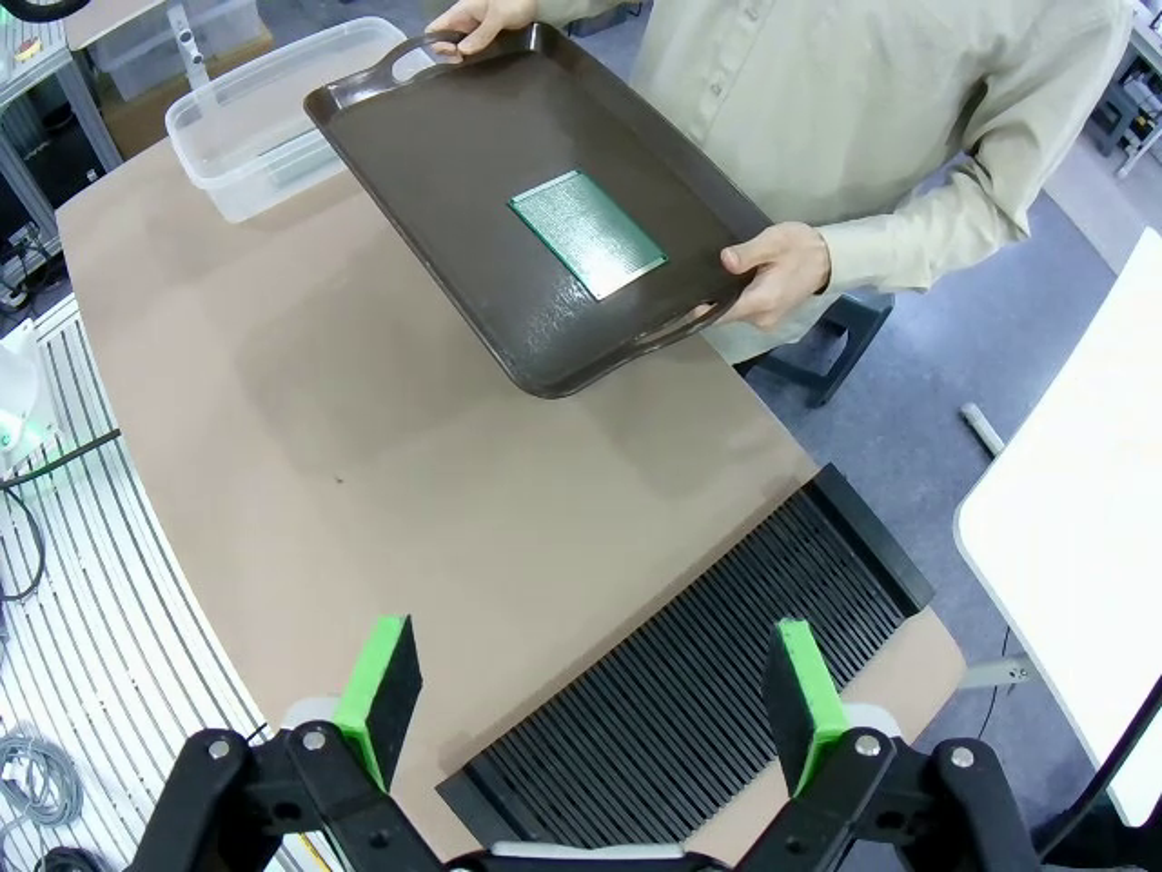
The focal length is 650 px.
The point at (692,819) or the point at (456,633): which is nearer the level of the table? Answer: the point at (456,633)
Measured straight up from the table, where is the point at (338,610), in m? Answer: about 0.00 m
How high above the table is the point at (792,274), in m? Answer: about 0.21 m
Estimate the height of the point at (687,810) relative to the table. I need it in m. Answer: about 0.02 m
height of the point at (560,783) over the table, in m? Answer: about 0.02 m
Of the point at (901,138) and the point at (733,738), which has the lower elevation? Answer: the point at (733,738)
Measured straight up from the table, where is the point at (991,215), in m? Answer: about 0.25 m
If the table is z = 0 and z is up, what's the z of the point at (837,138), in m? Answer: about 0.23 m
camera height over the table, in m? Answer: about 0.60 m
